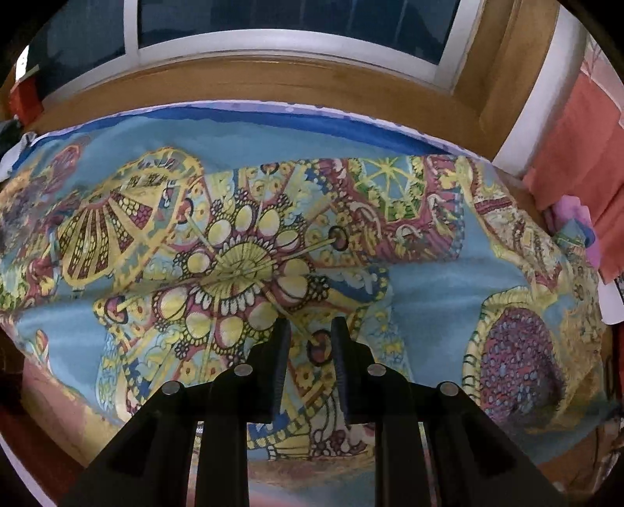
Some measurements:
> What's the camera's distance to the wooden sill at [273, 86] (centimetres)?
27.9 cm
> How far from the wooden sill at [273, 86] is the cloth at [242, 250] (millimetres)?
276 mm
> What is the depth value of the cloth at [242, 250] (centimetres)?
16.8 cm
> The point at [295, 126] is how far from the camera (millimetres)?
275 mm
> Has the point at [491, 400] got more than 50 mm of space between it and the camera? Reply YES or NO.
YES
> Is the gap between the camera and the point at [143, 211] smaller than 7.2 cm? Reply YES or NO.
NO
